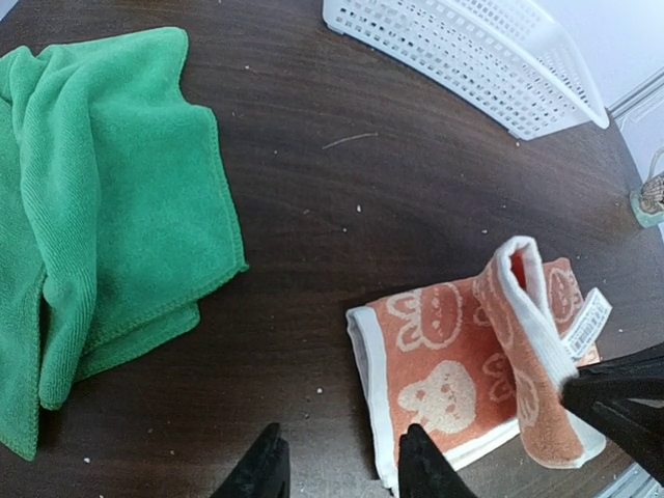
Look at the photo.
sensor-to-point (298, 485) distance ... 17.1 cm
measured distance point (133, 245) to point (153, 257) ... 1.4 cm
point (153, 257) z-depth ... 17.6 cm
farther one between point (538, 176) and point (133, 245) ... point (538, 176)
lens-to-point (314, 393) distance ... 19.3 cm
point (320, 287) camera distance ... 21.5 cm
